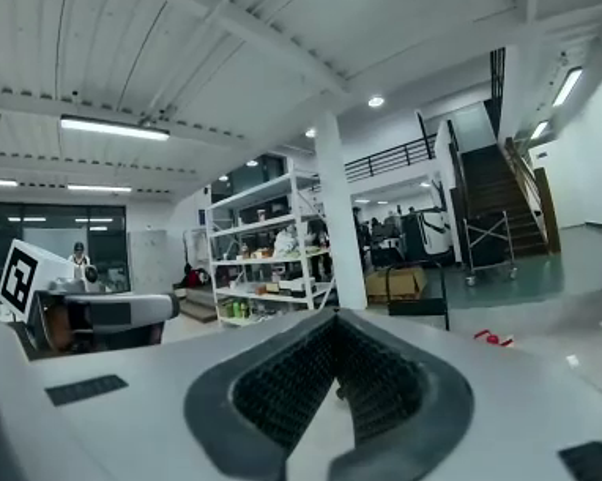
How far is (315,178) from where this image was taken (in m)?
2.65

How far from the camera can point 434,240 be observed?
3.83 m

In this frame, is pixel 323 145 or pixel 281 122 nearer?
pixel 323 145

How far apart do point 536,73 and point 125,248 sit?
28.472 ft

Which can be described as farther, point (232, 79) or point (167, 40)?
point (232, 79)

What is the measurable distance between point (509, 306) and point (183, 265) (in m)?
6.69

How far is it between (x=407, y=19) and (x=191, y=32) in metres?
1.85

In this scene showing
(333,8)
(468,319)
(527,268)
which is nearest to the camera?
(333,8)

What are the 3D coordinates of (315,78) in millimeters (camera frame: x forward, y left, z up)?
(1983, -106, 1575)

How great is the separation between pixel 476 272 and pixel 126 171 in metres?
6.22

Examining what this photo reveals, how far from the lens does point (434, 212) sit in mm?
3839

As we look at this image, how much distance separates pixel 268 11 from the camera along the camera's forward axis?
4.285ft

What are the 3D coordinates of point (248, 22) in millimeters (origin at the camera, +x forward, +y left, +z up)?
(1312, 457, 1562)

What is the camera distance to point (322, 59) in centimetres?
191.8

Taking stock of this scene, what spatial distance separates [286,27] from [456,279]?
345.4 cm

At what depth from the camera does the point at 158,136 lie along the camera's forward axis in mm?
2403

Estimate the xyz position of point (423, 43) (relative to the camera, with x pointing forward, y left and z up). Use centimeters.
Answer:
(162.7, -116.0, 190.8)

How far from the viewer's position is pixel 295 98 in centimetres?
260.8

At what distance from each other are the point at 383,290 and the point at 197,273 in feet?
17.08

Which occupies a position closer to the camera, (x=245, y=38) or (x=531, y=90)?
(x=245, y=38)

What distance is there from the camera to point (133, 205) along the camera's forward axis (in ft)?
17.69

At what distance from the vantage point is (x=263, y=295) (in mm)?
2833

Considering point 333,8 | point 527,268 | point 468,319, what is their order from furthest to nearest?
point 527,268 → point 468,319 → point 333,8
